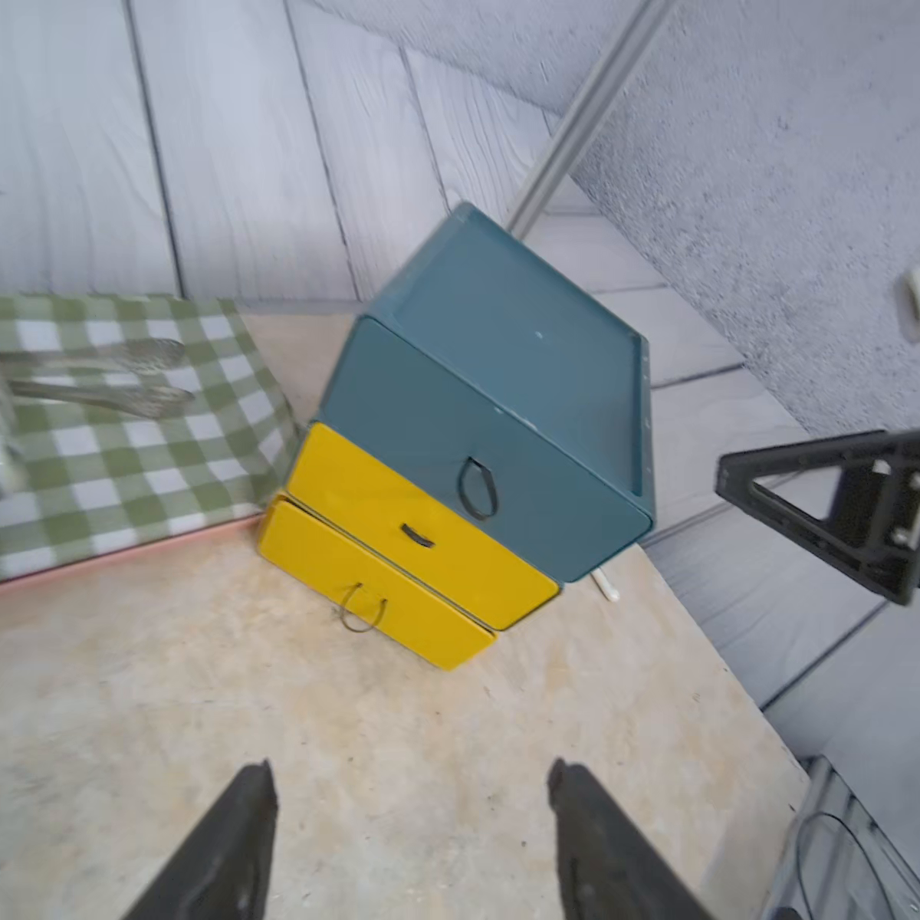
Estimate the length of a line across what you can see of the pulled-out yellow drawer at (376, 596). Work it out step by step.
True size ≈ 18.4 cm
Opposite edges: (263, 524), (470, 656)
Apparent size = √((470 - 263)² + (656 - 524)²) = 246 px
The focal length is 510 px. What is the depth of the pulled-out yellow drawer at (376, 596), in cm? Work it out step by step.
Distance from the camera = focal length · true size / apparent size = 510 · 18.4 / 246 = 38.1 cm
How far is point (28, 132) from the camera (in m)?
0.416
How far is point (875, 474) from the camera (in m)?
0.206
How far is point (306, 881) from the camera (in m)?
0.307
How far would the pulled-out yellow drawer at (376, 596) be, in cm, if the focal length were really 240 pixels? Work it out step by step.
Distance from the camera = focal length · true size / apparent size = 240 · 18.4 / 246 = 18.0 cm
